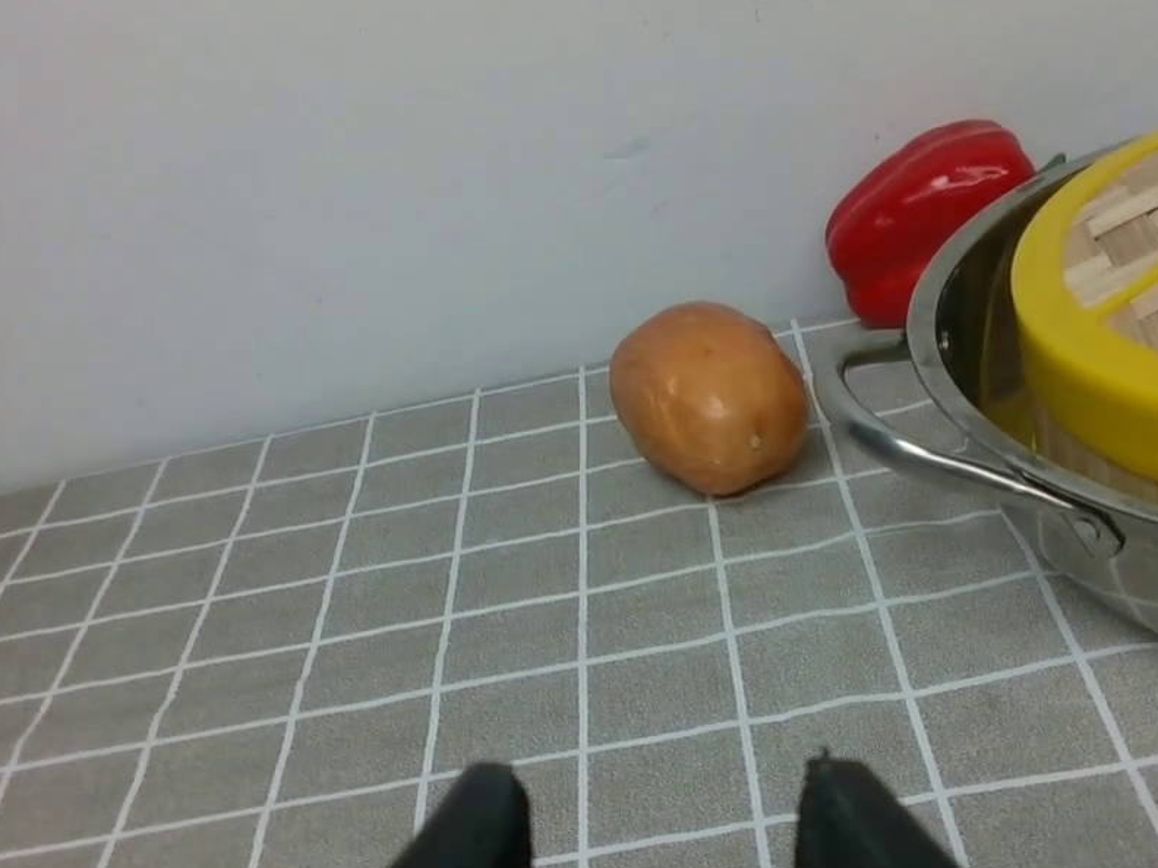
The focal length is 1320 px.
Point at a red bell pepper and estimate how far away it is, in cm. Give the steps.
Pixel: (936, 182)
Opposite edges: (846, 293), (992, 121)
Size in pixels = sqrt((992 - 846)**2 + (293 - 121)**2) = 226 px
True size ~ 8.2 cm
Distance = focal length * true size / size in pixels = 1320 * 8.2 / 226 = 47.9 cm
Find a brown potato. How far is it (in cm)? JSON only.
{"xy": [701, 372], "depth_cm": 43.8}
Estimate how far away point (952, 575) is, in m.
0.395
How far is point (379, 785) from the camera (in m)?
0.377
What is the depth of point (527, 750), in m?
0.375
